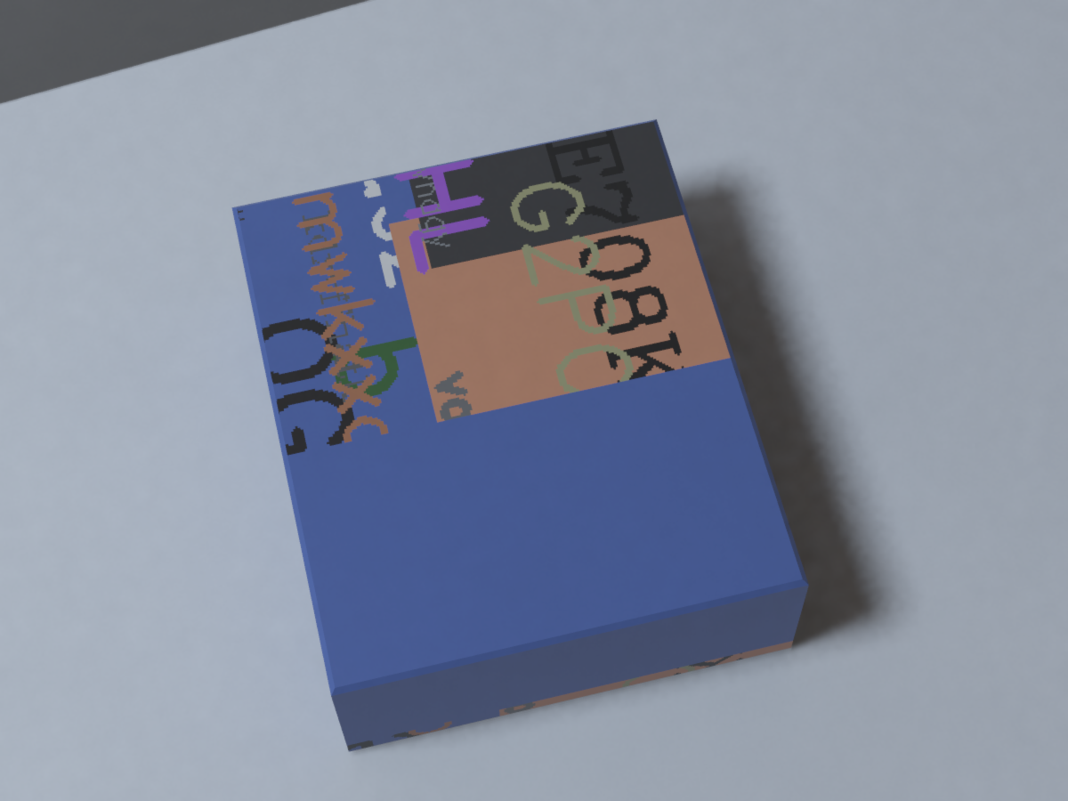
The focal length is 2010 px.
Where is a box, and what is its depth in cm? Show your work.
Position in the image: (513, 434)
Edge pixels: (457, 161), (583, 696)
Size in pixels = √((583 − 457)² + (696 − 161)²) = 550 px
True size ≈ 8.9 cm
Depth = focal length × true size ÷ size in pixels = 2010 × 8.9 ÷ 550 = 32.5 cm
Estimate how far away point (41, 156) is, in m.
0.36
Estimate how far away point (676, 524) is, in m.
0.30
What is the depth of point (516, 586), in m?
0.29
